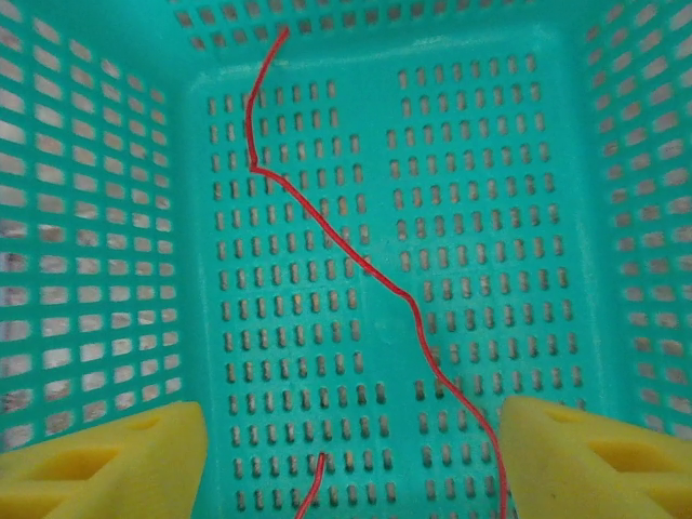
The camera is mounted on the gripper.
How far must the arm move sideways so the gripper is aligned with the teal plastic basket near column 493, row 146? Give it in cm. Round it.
Roughly 7 cm to the right for the teal plastic basket near column 493, row 146.
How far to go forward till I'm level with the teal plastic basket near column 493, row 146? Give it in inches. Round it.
Close to 5 in.
